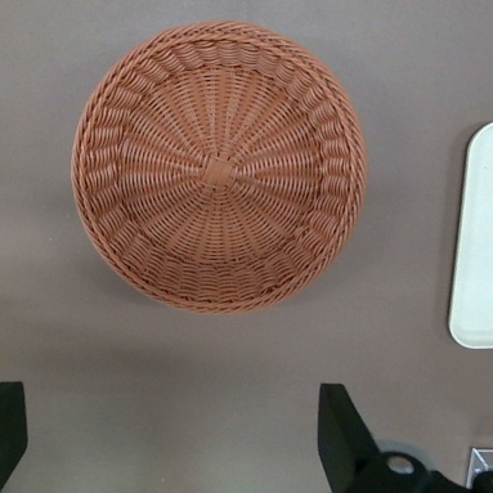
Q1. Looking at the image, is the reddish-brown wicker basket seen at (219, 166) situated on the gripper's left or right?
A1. right

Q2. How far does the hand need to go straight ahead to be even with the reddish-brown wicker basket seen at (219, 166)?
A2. 15.4 in

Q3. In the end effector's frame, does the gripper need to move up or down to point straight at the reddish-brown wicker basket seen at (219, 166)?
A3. up

